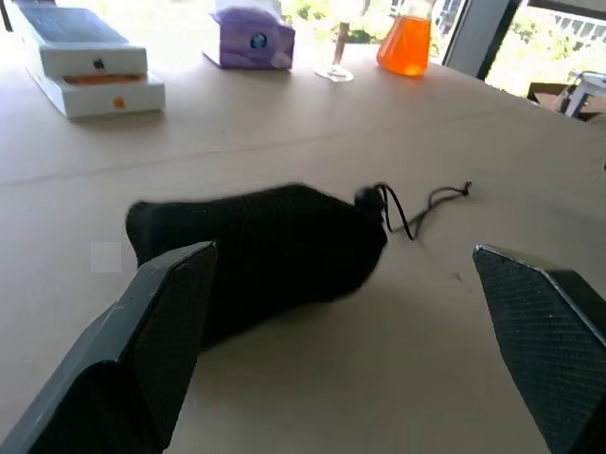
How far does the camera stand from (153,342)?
6.4 centimetres

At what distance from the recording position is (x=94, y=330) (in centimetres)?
6.4

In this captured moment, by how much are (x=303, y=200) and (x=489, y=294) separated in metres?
0.10

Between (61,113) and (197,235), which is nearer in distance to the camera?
(197,235)

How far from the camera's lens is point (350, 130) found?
0.42 m

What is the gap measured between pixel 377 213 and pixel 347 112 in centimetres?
30.9

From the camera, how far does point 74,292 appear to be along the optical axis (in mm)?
180

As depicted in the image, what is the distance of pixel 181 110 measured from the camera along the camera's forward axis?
1.253 feet

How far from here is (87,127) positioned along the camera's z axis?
0.33 m

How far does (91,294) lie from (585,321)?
19.4cm

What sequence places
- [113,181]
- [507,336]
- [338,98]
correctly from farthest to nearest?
[338,98] → [113,181] → [507,336]

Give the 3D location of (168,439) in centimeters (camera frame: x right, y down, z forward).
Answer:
(-2.6, 4.1, 6.9)

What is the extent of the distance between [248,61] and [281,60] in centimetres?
5.0

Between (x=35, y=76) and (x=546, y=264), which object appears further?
(x=35, y=76)

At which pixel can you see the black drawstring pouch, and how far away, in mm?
(265,251), 162 mm

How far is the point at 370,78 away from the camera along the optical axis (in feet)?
2.03

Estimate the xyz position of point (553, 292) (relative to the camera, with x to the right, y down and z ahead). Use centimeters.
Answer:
(4.6, 1.3, 7.0)

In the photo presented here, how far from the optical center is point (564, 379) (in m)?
0.07
